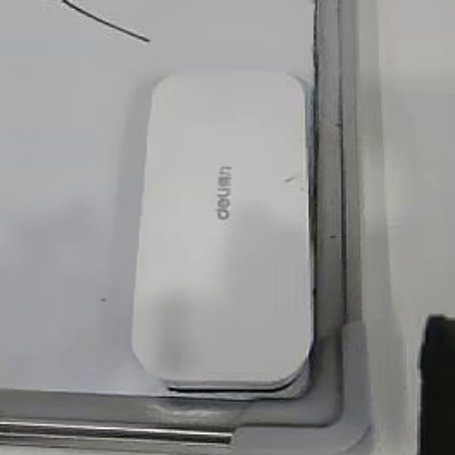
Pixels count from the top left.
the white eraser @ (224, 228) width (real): 6 cm
